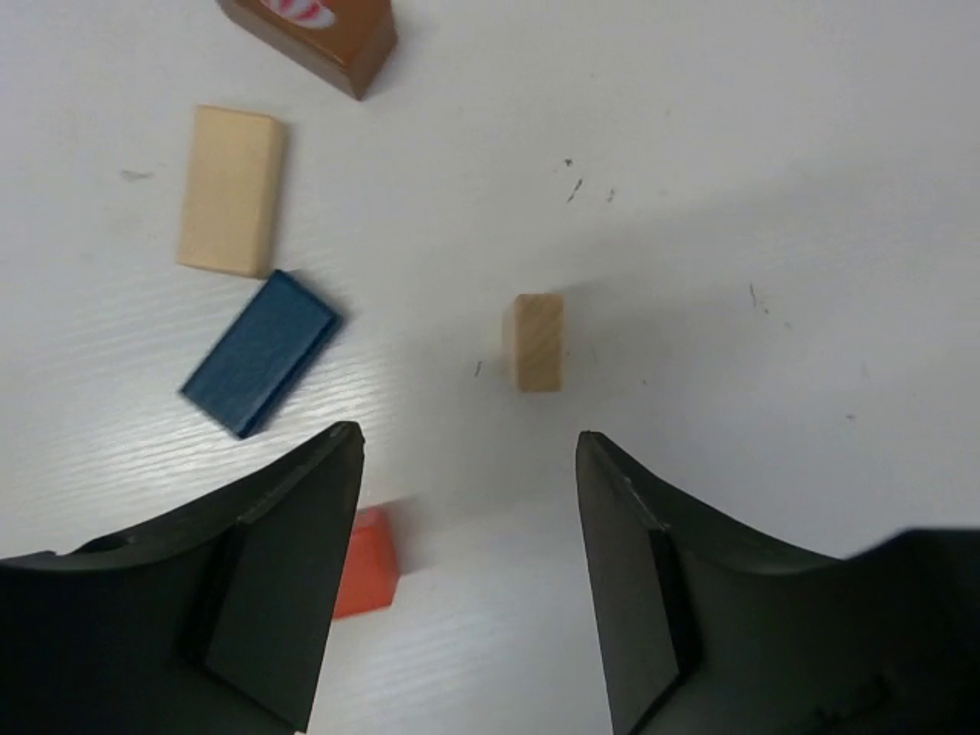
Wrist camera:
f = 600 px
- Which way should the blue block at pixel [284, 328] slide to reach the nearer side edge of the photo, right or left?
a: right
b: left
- b: left
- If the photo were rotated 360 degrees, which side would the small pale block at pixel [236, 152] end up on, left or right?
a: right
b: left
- b: left
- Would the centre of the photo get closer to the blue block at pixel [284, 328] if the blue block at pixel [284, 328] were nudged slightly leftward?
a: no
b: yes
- a: no
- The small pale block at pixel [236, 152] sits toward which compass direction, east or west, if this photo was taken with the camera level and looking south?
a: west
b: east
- b: east
